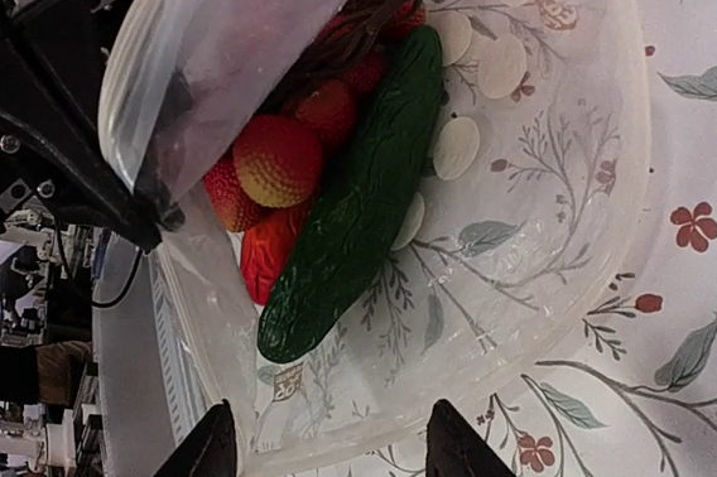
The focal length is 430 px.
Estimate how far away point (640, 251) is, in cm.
11.6
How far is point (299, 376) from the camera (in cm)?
24.1
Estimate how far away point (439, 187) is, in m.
0.19
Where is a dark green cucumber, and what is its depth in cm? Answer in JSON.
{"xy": [351, 230], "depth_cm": 18.1}
